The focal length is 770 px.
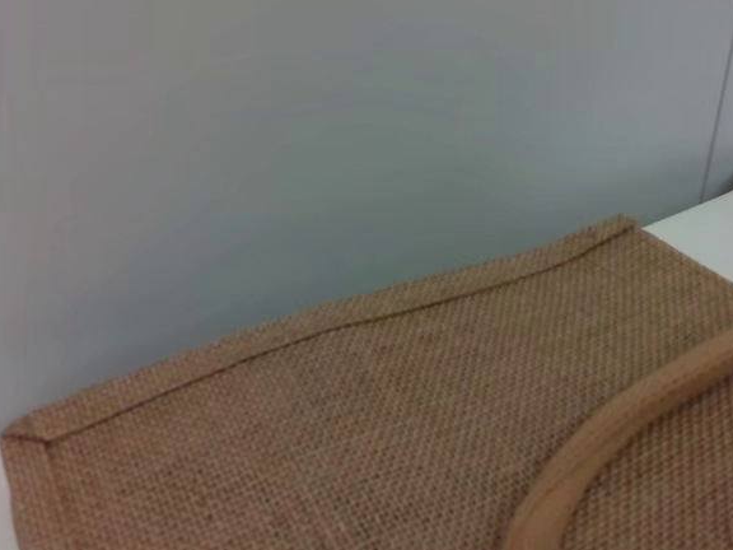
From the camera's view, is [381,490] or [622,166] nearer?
[381,490]

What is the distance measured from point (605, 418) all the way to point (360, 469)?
7.5cm

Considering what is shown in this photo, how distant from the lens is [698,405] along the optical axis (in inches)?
9.59

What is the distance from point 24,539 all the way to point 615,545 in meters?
0.159

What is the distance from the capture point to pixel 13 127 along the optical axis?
227 mm

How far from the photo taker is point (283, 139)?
0.894 ft

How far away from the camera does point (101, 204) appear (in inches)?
9.86

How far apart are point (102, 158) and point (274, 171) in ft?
0.195

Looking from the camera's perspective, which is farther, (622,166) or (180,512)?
(622,166)

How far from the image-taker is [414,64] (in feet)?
0.939

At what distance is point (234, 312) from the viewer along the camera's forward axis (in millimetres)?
296

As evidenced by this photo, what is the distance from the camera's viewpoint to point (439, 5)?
28.1 cm

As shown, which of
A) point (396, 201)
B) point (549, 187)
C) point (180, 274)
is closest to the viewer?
point (180, 274)

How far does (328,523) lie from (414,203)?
145 mm

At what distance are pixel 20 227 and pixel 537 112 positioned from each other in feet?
0.675

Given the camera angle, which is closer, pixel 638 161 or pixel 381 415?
pixel 381 415

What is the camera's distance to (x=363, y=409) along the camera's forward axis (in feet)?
0.810

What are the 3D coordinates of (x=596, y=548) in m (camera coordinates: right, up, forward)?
(0.060, -0.072, 0.206)

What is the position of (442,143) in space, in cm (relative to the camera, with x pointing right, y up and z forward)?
(3.0, 5.3, 30.9)

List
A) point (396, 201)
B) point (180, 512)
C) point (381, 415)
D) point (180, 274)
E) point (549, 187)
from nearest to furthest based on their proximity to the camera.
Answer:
point (180, 512) < point (381, 415) < point (180, 274) < point (396, 201) < point (549, 187)

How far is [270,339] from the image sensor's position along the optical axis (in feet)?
0.878

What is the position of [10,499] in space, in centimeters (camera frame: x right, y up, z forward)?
(-10.2, -6.5, 22.5)

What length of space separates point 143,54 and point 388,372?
12.7 cm
